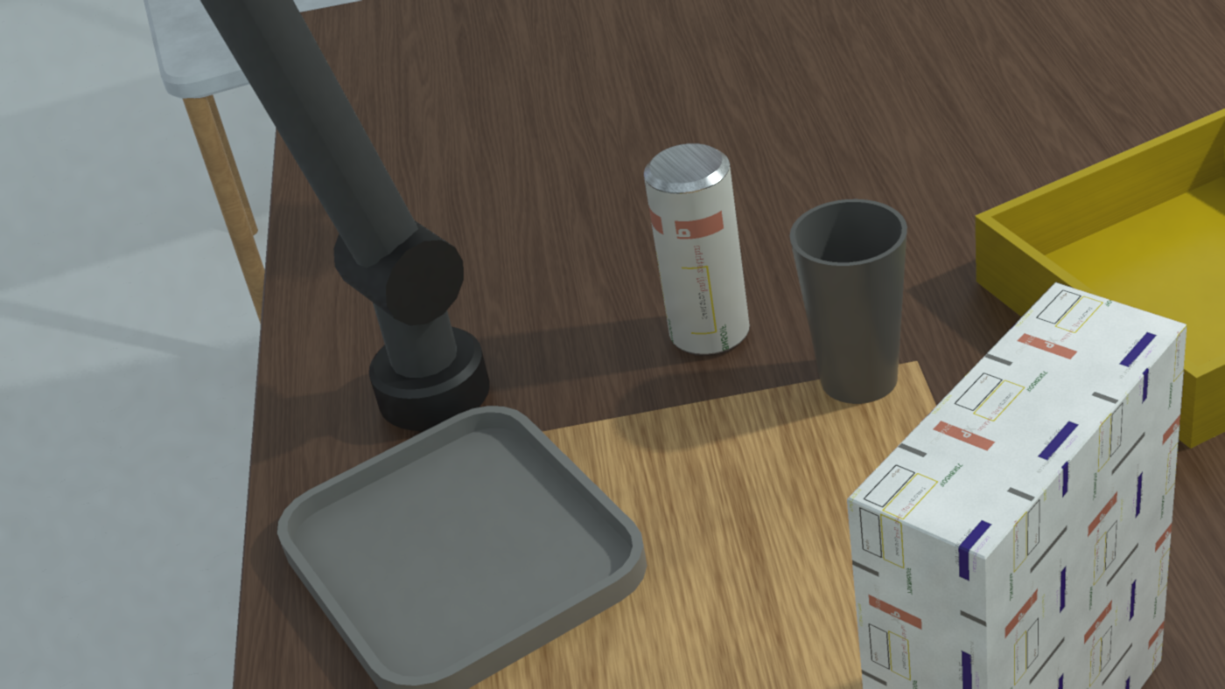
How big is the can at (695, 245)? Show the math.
Physical size ≈ 14.0 cm
Edge pixels: (683, 144), (709, 355)
Size in the image = √((709 − 683)² + (355 − 144)²) = 213 px
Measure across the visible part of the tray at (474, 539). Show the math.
Physical size ≈ 17.2 cm
Edge pixels: (331, 622), (586, 475)
Size in the image = √((586 − 331)² + (622 − 475)²) = 294 px
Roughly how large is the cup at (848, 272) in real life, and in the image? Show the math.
Physical size ≈ 12.5 cm
Edge pixels: (848, 199), (848, 402)
Size in the image = 402 − 199 = 203 px
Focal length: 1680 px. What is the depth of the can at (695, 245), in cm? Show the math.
Distance from the camera = focal length × physical size / size in the image = 1680 × 14.0 / 213 = 110.4 cm
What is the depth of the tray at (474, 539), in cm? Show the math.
Distance from the camera = focal length × physical size / size in the image = 1680 × 17.2 / 294 = 98.3 cm
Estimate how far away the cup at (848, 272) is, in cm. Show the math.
Distance from the camera = focal length × physical size / size in the image = 1680 × 12.5 / 203 = 103.4 cm
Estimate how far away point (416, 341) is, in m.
1.050
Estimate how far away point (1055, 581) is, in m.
0.695
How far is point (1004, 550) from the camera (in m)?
0.642
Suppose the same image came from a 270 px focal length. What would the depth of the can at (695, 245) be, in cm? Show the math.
Distance from the camera = focal length × physical size / size in the image = 270 × 14.0 / 213 = 17.7 cm
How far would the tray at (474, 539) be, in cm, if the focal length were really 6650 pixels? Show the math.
Distance from the camera = focal length × physical size / size in the image = 6650 × 17.2 / 294 = 389.0 cm
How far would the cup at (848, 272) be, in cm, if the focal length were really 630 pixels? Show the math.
Distance from the camera = focal length × physical size / size in the image = 630 × 12.5 / 203 = 38.8 cm
